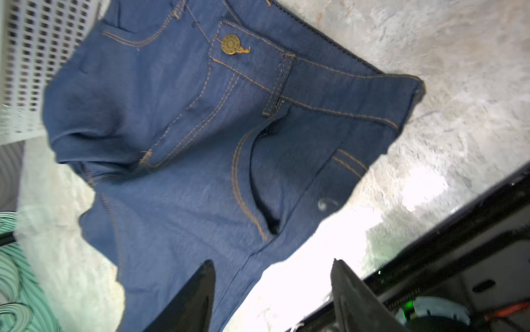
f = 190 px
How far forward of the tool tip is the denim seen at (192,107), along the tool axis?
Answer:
17.9 centimeters
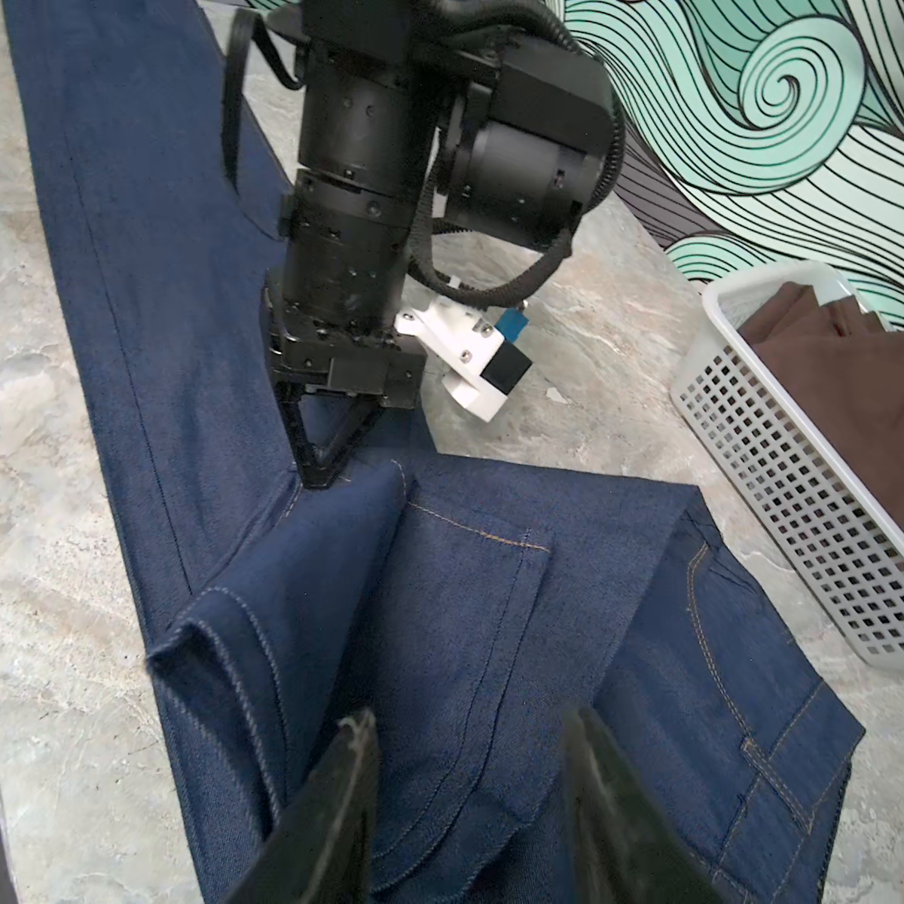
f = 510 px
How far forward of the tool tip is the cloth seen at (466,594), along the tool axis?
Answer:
16.9 centimeters
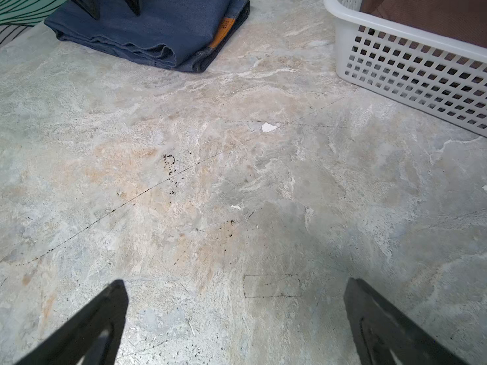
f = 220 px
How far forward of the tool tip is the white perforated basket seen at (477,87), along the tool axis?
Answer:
16.5 centimeters
